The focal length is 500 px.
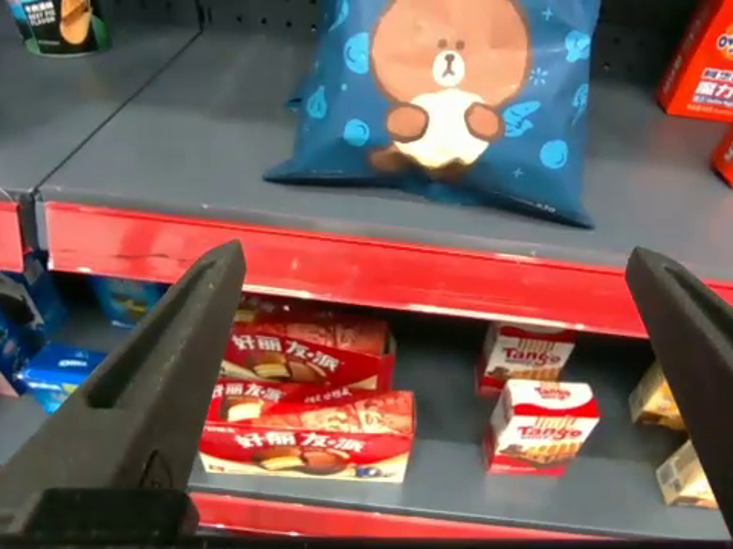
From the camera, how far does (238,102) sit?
1.309 feet

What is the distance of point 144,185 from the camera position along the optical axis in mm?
313

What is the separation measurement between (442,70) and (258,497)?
54.8 cm

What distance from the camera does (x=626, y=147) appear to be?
15.05 inches

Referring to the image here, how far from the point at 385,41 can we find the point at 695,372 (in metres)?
0.226

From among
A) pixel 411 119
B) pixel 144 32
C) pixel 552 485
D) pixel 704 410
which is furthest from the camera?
pixel 552 485

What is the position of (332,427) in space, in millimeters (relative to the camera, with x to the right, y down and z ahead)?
(-37, 168, 547)

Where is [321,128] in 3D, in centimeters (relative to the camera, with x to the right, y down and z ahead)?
(-2.4, -8.1, 27.8)

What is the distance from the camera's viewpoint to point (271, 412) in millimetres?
556

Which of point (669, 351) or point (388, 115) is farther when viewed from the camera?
point (388, 115)

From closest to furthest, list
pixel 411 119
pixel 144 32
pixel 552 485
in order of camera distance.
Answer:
pixel 411 119 → pixel 144 32 → pixel 552 485

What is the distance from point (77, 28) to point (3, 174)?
0.191 meters

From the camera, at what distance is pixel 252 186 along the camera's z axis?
316 millimetres

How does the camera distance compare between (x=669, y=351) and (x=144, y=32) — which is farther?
(x=144, y=32)

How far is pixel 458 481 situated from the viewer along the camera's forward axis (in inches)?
24.72

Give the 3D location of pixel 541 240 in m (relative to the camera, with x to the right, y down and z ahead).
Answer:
(0.106, -0.021, 0.293)

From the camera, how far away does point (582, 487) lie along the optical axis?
2.054ft

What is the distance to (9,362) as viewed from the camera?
0.671m

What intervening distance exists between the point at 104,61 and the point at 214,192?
23.4 centimetres

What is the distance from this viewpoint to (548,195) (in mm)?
288

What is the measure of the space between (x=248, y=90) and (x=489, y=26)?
22.7 centimetres

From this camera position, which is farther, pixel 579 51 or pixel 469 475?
pixel 469 475

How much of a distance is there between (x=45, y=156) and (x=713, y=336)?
14.83 inches
